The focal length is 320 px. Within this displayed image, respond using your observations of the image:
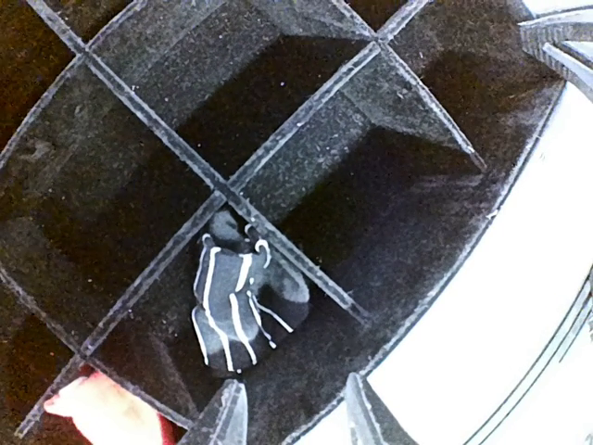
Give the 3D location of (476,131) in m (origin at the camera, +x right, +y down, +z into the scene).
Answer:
(0.111, -0.055, 0.160)

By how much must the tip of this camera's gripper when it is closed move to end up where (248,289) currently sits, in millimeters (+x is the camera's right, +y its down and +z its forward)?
(-18, -25, 36)

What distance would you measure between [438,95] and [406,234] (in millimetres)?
100

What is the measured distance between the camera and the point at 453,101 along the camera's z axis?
0.181 m

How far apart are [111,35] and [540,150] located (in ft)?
0.648

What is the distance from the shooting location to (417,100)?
0.132m

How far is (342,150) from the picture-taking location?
0.176 metres

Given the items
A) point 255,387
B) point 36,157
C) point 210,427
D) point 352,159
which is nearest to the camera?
point 210,427

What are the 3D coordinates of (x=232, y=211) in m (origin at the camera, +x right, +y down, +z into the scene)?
(-0.021, -0.004, 0.116)

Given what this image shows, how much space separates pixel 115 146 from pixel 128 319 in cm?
9.3

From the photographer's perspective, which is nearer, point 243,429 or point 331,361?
point 243,429

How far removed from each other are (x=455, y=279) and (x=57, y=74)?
0.734ft

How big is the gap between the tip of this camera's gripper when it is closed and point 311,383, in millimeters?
37

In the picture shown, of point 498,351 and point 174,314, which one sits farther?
point 498,351

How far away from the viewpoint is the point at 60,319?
0.353 feet

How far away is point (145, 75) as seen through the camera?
145 mm

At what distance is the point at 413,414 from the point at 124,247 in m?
0.240

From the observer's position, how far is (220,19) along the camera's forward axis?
148mm

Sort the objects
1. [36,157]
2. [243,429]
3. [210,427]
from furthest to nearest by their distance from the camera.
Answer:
[36,157] > [243,429] > [210,427]

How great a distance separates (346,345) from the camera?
0.128m

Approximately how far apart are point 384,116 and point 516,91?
9.2 cm

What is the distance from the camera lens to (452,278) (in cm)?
11.4

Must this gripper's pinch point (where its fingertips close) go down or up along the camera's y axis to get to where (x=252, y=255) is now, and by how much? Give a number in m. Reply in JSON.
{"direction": "up", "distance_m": 0.040}

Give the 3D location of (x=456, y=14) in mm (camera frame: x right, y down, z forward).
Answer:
(108, -135, 154)

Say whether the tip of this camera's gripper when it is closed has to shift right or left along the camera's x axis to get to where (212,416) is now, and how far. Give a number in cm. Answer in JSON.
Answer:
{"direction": "left", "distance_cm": 2.0}

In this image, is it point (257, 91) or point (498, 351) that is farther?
point (498, 351)

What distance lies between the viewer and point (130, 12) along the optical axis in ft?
0.312
